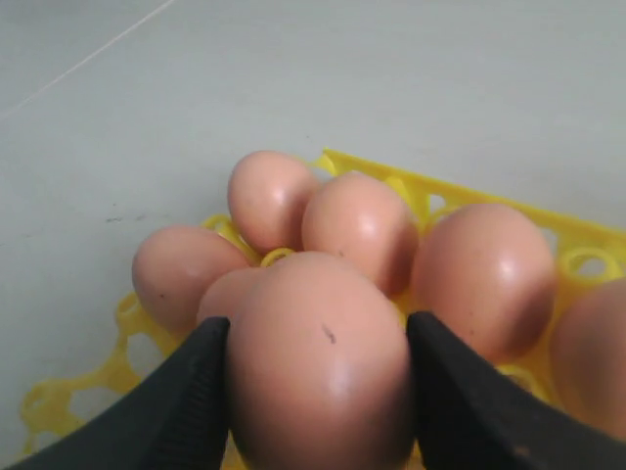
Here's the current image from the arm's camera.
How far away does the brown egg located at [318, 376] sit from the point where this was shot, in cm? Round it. It's roughly 9 cm from the lens.
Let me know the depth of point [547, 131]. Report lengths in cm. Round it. Around 26 cm.
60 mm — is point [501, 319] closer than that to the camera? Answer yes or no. no
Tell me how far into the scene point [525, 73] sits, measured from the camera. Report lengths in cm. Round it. 30 cm or so.
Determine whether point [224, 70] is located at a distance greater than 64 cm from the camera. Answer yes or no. no
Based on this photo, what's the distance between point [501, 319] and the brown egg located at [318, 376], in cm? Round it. approx 7 cm
